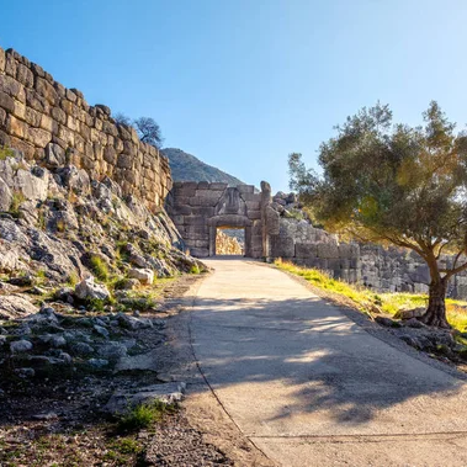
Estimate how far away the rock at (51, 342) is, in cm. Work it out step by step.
Endpoints: (40, 341), (67, 341)
True size ≈ 24.5 cm
Size in the image = 67 - 40 = 27 px
Focal length ≈ 500 px
Distance from the camera = focal length × true size / size in the image = 500 × 24.5 / 27 = 453.7 cm
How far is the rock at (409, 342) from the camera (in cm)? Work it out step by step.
Endpoints: (399, 336), (421, 348)
True size ≈ 35.8 cm
Size in the image = √((421 - 399)² + (348 - 336)²) = 25 px
Distance from the camera = focal length × true size / size in the image = 500 × 35.8 / 25 = 716.0 cm
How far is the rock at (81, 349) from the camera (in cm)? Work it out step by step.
Endpoints: (71, 347), (93, 350)
True size ≈ 21.4 cm
Size in the image = √((93 - 71)² + (350 - 347)²) = 22 px
Distance from the camera = focal length × true size / size in the image = 500 × 21.4 / 22 = 486.4 cm
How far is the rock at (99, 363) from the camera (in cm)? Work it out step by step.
Endpoints: (86, 362), (108, 363)
True size ≈ 19.4 cm
Size in the image = √((108 - 86)² + (363 - 362)²) = 22 px
Distance from the camera = focal length × true size / size in the image = 500 × 19.4 / 22 = 440.9 cm
